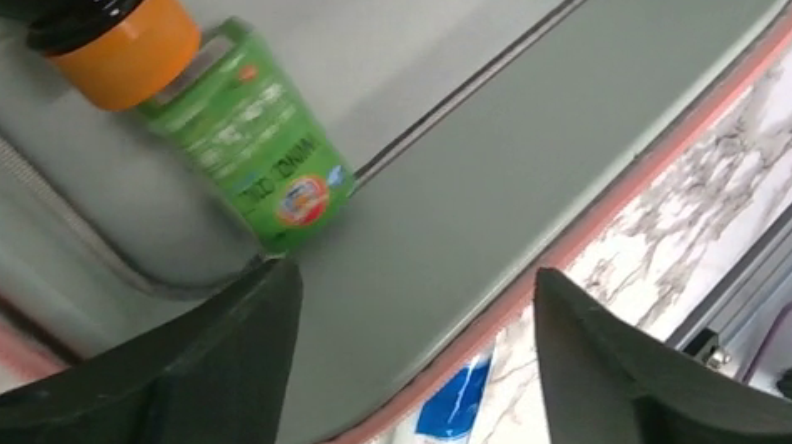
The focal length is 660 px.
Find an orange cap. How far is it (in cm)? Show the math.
Pixel: (122, 67)
Opposite edges: (81, 91), (186, 12)
Apparent size = √((186 - 81)² + (91 - 12)²) = 131 px
Actual size ≈ 2.7 cm
Distance from the camera = focal length · actual size / apparent size = 660 · 2.7 / 131 = 13.6 cm
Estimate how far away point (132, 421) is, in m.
0.069
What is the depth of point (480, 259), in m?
0.181
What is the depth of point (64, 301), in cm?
10.0
